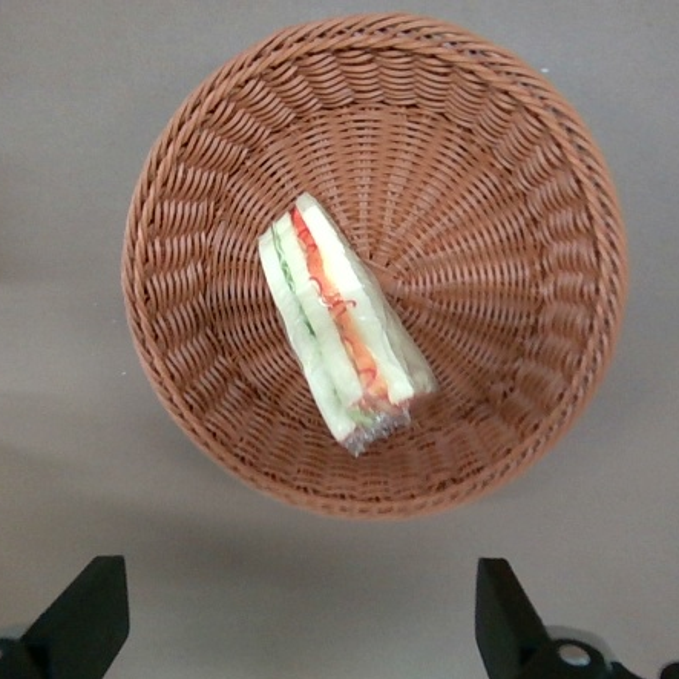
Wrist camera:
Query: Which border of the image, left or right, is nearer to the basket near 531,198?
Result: right
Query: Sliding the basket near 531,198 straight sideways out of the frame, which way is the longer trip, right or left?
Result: left
